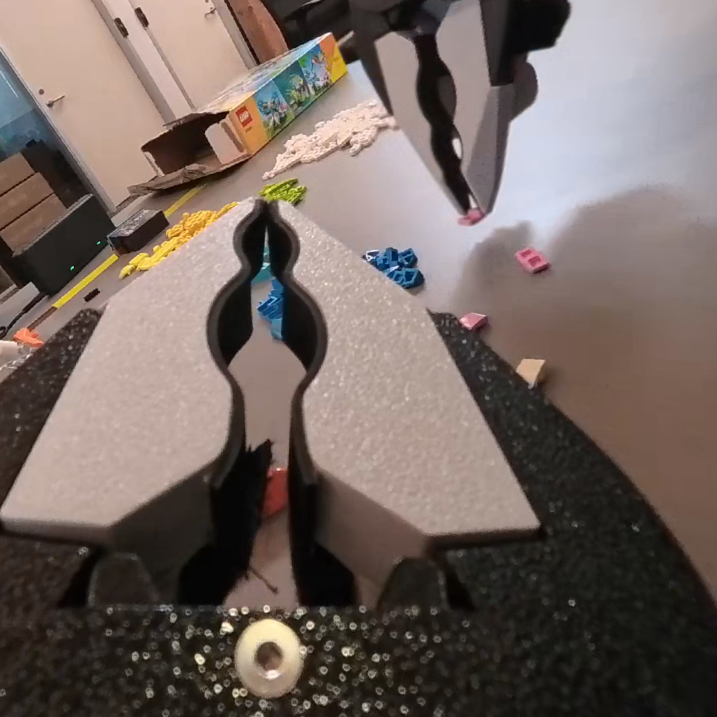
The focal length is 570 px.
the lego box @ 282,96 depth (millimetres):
680
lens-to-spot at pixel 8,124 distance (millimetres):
3450
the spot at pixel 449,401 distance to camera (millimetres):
85
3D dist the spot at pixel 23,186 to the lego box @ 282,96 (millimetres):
3782
